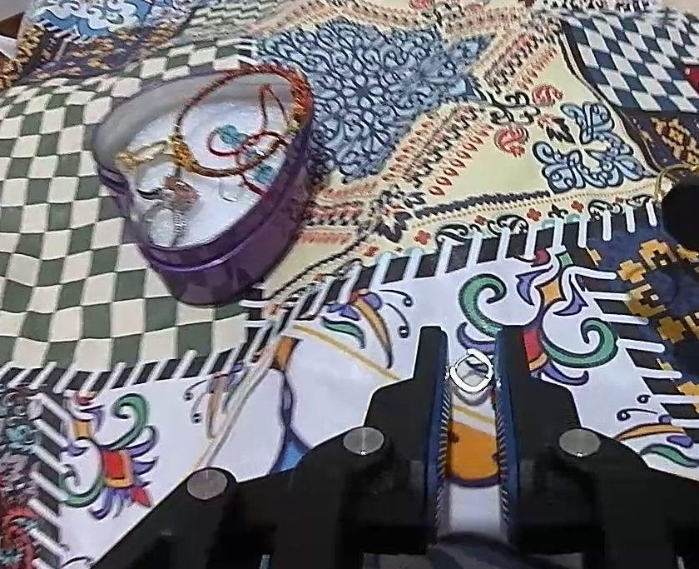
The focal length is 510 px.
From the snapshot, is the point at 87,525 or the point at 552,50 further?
the point at 552,50

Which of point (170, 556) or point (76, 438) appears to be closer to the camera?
point (170, 556)

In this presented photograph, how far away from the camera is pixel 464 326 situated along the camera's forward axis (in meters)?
0.14

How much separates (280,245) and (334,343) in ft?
0.20

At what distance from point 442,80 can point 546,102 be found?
0.05 m

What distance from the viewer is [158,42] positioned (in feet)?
1.07

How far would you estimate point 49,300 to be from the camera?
0.20 metres

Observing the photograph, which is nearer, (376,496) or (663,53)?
(376,496)

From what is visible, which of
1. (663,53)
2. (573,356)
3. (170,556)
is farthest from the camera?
(663,53)

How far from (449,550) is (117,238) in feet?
0.59

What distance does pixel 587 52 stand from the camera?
229 millimetres

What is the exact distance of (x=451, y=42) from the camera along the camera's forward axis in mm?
253

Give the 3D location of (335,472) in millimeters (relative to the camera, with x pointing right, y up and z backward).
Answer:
(-3, -30, -78)

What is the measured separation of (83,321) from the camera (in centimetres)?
18.9

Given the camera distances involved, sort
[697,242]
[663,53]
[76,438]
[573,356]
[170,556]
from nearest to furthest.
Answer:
[170,556]
[697,242]
[573,356]
[76,438]
[663,53]

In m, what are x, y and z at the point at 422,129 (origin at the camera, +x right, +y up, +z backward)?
(0.028, 0.062, -0.197)

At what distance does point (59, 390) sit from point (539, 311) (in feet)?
0.56

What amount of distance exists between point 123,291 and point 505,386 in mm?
158

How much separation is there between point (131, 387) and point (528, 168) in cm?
16.7

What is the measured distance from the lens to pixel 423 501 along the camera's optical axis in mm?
75

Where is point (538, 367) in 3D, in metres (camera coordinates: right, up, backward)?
(0.051, -0.024, -0.134)

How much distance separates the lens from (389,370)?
0.453 ft

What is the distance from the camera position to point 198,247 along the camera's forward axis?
0.551ft
